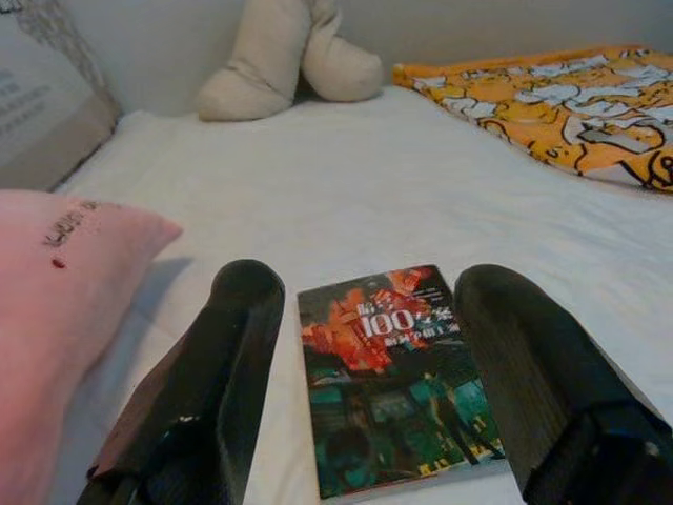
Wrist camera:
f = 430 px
<question>Please identify which of the book located at <394, 380> and point <469, 317> is nearest the camera.</question>
<answer>Point <469, 317>.</answer>
<question>What's the distance to point <87, 159> from the camera position? No need to be exact.</question>
<answer>Approximately 34 in.</answer>
<question>closest to cam between point <353, 206> and point <517, 340>?</question>
<answer>Point <517, 340>.</answer>
<question>depth of point <339, 76> relative to point <131, 261>, how much more
No need to be exact.</question>
<answer>Approximately 25 in.</answer>
<question>What's the depth of point <554, 207> in this frame? No need to be exact.</question>
<answer>Approximately 21 in.</answer>
